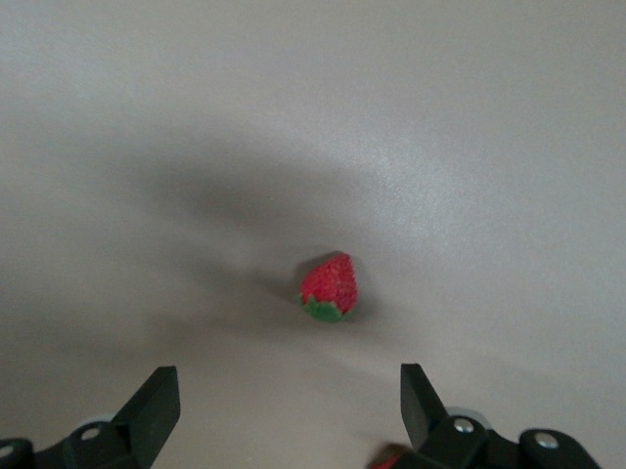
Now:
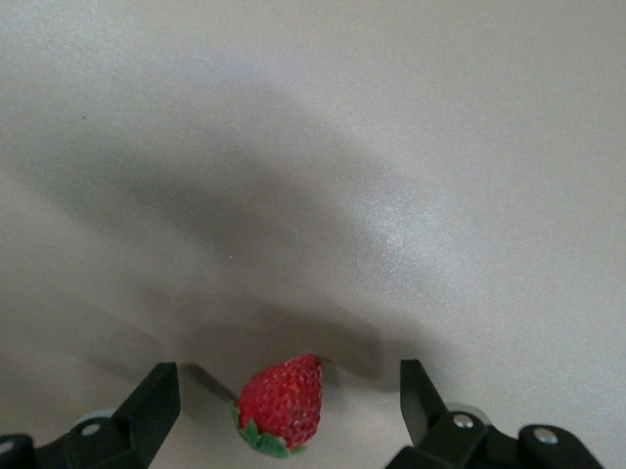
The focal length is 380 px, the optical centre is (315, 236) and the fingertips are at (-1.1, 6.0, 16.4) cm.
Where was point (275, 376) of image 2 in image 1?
[321, 267]
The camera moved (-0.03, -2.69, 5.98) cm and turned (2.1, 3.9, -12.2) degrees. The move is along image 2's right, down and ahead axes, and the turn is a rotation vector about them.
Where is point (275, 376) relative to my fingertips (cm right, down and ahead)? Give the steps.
In image 1: (321, 267)
Lens distortion: small
Corrected for the turn = (321, 267) rotated by (-2.1, -3.9, 12.2) degrees = (287, 279)
Disparity in y = 279 − 376 = -97 px
Pixels from centre = 279 − 236 = 43 px
Depth = (focal length × move down − pixels from centre × move ahead) ÷ disparity = (380 × (-2.69) − 43 × 5.98) ÷ (-97) = (-1022.2 − 257.14) ÷ (-97) = -1279.34 ÷ (-97) = 13.2 cm
Right of the camera = (x − centre x) × depth ÷ focal length = (275 − 315) × 13.2 ÷ 380 = -1.4 cm
Down from the camera = (y − centre y) × depth ÷ focal length = (376 − 236) × 13.2 ÷ 380 = 4.9 cm
Offset = (right, down, depth) − fingertips = (-1.4, 4.9, 13.2) − (-1.1, 6.0, 16.4) = (-0.3, -1.1, -3.2) cm
Between the fingers? maybe
